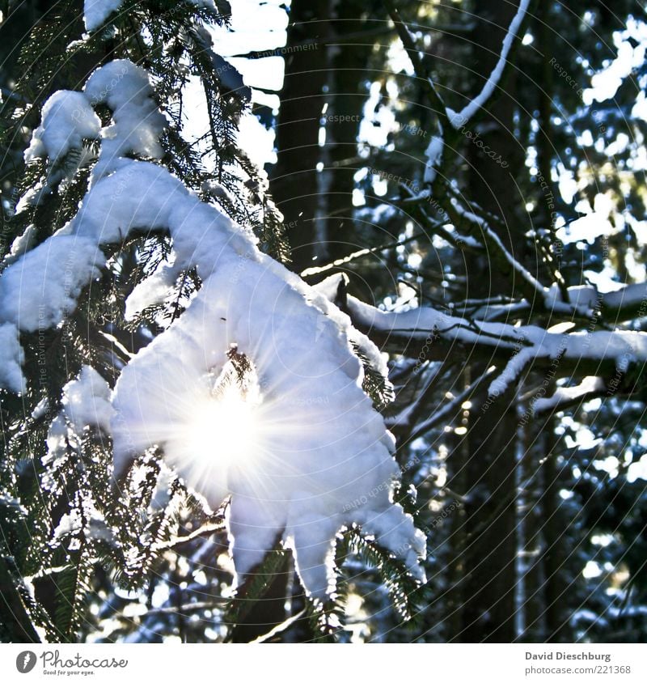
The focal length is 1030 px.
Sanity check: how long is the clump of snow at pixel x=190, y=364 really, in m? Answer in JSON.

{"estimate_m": 0.700}

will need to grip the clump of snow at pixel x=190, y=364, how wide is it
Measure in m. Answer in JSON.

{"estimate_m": 0.366}

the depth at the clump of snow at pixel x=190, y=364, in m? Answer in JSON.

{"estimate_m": 1.197}

